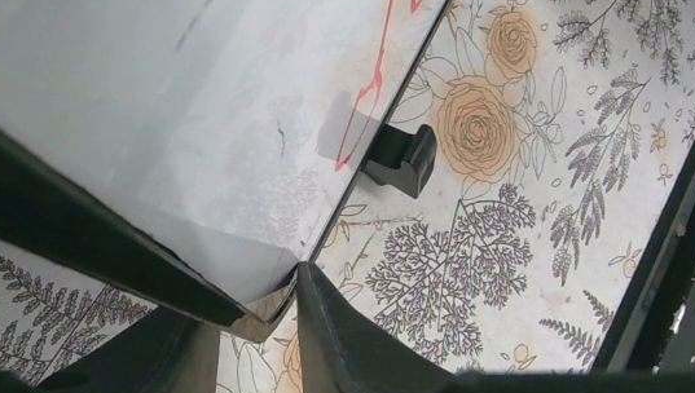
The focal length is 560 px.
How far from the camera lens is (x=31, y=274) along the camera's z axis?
14.1cm

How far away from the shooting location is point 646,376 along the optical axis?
3.7 cm

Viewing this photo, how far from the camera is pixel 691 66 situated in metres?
0.296

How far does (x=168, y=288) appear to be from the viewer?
0.249 feet

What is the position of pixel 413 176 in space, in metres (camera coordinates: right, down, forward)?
(0.019, -0.006, 0.175)

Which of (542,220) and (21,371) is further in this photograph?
(542,220)

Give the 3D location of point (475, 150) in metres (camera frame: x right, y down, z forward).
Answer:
(0.048, -0.018, 0.223)

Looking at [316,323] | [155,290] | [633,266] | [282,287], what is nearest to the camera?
[155,290]

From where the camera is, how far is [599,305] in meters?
0.255

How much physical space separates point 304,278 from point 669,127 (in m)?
0.231

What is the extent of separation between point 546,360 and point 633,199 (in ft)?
0.284

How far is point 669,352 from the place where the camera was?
27.5cm

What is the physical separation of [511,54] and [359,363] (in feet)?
0.611

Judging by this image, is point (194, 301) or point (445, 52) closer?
point (194, 301)

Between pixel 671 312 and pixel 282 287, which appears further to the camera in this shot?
pixel 671 312

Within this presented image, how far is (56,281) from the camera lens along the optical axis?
0.473 feet

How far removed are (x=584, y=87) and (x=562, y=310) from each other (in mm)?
96

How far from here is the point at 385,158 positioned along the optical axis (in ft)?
0.554

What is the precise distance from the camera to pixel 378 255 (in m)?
0.198

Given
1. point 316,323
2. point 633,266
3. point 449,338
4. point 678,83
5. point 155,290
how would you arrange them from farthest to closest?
point 678,83 > point 633,266 > point 449,338 > point 316,323 > point 155,290

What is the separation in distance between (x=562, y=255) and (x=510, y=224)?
1.24 inches

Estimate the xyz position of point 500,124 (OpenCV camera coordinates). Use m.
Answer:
(0.059, -0.028, 0.230)
